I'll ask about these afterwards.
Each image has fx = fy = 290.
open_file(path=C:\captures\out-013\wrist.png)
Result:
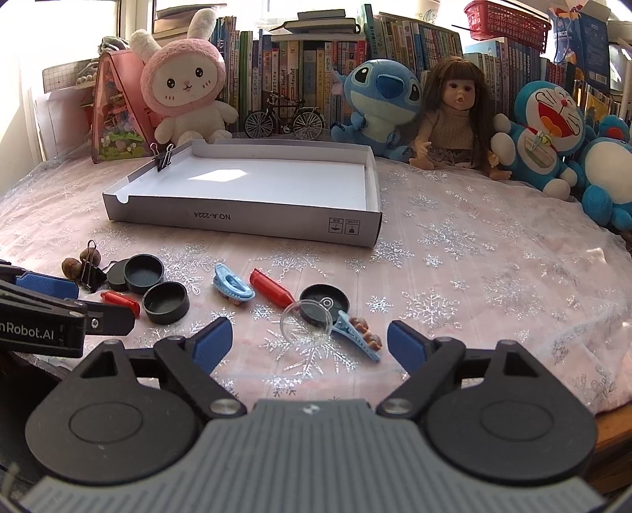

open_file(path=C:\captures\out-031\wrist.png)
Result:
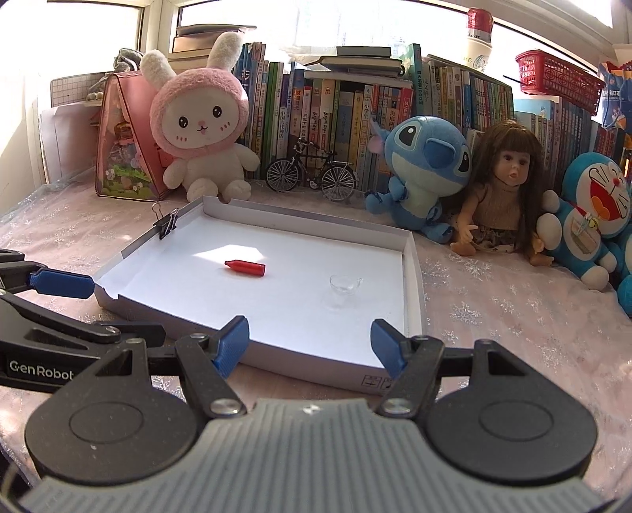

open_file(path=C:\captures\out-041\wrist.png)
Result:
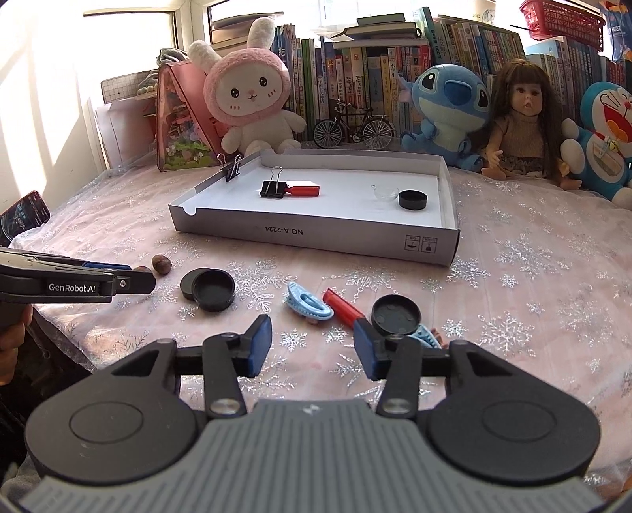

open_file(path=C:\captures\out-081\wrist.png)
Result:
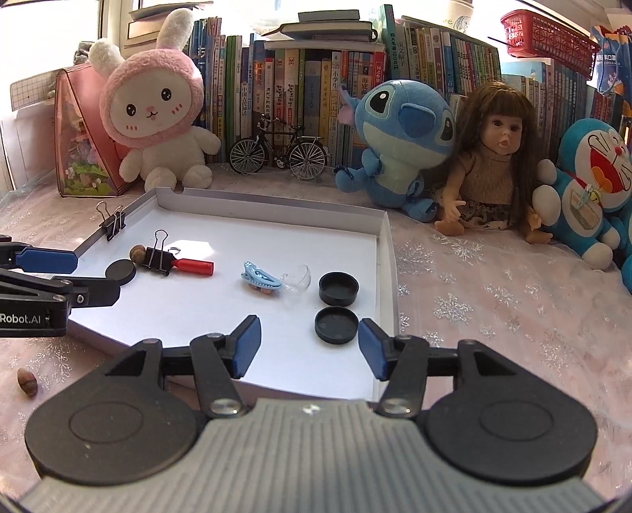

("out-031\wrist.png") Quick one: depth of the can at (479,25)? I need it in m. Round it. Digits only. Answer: 0.43
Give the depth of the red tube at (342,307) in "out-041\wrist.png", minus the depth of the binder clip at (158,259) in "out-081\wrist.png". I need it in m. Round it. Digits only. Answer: -0.07
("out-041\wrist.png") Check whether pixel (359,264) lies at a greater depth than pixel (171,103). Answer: Nope
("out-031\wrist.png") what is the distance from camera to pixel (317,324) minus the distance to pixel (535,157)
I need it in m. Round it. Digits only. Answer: -0.09
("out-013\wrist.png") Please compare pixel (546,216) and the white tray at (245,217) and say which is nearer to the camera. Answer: white tray at (245,217)
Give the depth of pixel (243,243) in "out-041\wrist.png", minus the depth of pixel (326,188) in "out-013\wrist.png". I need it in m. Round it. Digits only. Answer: -0.07
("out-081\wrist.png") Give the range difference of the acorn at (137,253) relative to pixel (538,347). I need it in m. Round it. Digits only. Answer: 0.06
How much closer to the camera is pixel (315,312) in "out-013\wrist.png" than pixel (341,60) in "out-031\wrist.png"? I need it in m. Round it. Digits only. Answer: 0.27
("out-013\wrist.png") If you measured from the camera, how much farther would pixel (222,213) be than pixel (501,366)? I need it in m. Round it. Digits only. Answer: 0.19
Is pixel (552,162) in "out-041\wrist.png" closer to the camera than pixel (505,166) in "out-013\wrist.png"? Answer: Yep
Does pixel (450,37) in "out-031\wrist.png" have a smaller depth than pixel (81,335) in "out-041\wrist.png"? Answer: Nope
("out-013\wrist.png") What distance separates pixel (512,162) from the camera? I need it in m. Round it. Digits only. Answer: 0.45
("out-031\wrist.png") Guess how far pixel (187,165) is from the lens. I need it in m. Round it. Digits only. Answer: 0.46
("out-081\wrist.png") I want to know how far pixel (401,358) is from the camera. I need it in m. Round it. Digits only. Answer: 0.08
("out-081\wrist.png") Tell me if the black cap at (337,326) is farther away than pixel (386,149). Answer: Nope
